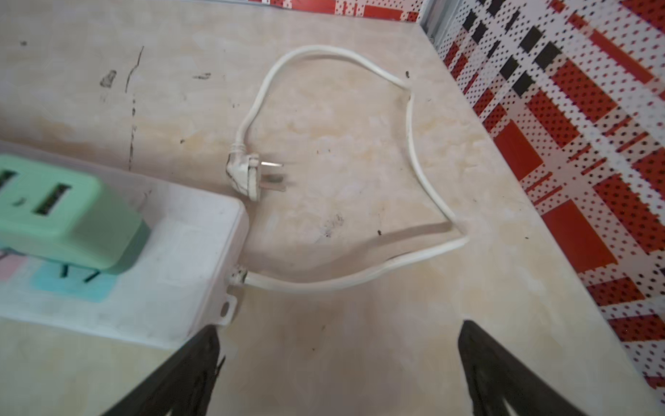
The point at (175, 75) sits 0.233 metres from the camera.
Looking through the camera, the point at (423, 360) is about 0.156 metres away.
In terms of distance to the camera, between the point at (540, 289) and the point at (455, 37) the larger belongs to the point at (455, 37).
